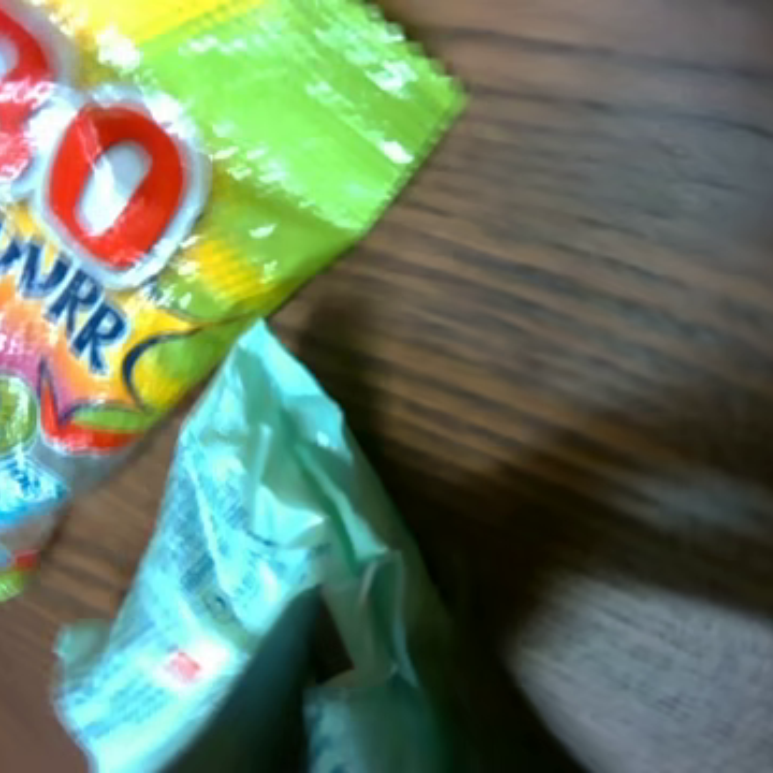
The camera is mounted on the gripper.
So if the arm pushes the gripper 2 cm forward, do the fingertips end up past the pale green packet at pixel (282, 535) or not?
Yes.
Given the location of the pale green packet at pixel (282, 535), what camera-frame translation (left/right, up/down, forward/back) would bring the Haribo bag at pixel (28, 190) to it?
Right by 3.4 cm / down by 4.7 cm / forward by 0.2 cm.
